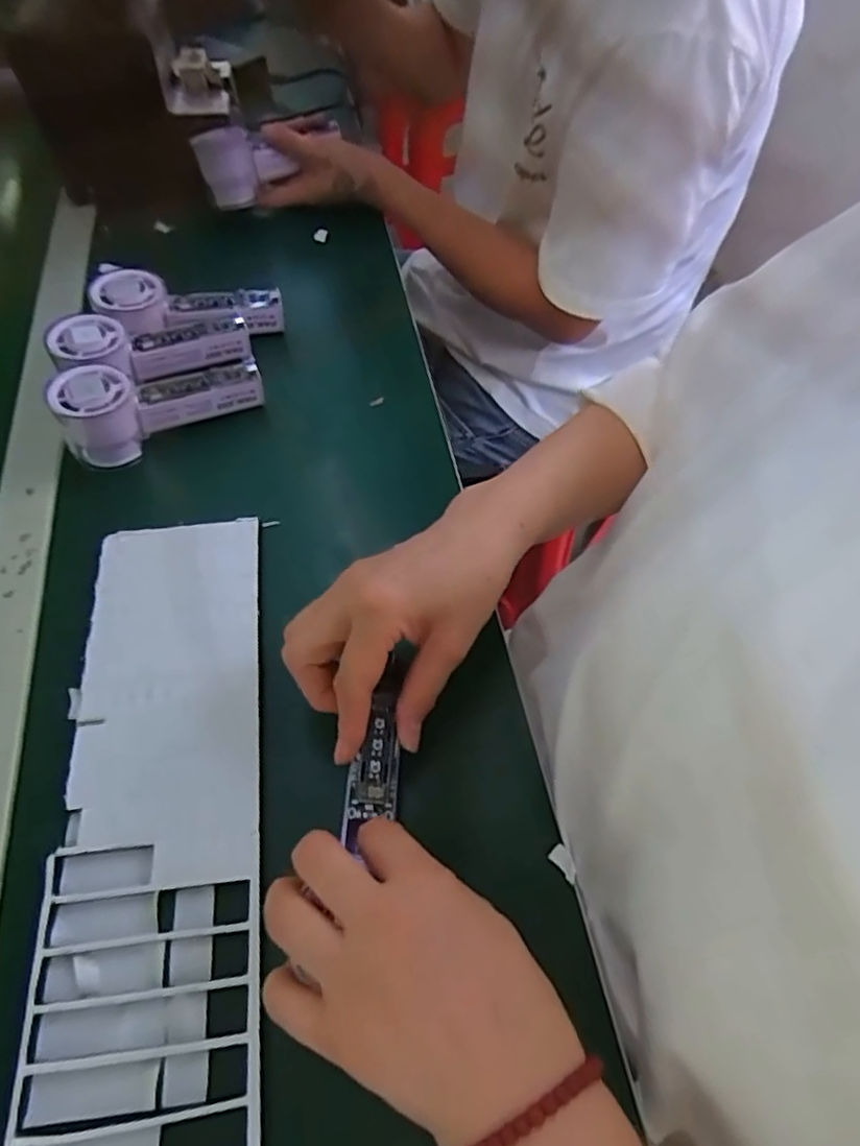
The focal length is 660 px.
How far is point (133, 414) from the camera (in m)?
0.49
